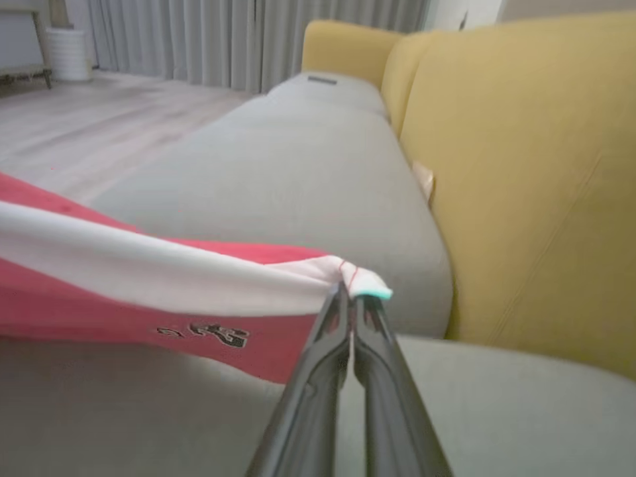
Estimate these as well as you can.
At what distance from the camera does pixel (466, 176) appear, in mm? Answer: approx. 559mm
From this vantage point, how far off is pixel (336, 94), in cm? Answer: approx. 149.2cm
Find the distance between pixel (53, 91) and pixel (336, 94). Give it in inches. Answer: approx. 86.6in
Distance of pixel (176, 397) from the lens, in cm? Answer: approx. 20.6cm
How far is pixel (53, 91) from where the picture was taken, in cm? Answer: approx. 246.9cm
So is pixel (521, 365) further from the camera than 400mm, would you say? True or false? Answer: false
